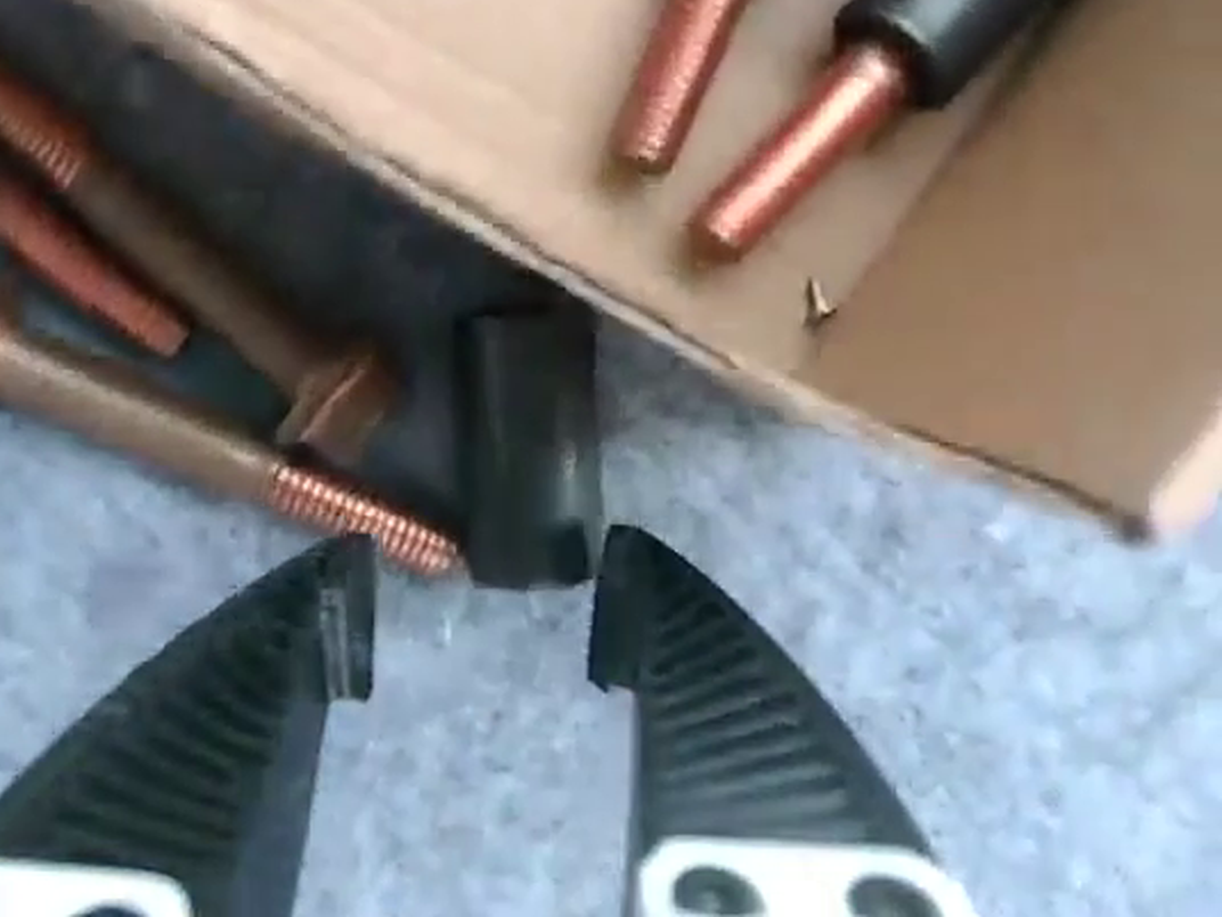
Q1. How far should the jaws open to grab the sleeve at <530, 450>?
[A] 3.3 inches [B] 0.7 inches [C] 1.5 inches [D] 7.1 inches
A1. B

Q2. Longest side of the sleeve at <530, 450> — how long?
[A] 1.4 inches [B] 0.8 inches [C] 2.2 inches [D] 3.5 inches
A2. A

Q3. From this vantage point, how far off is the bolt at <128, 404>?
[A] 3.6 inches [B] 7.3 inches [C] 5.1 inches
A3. C

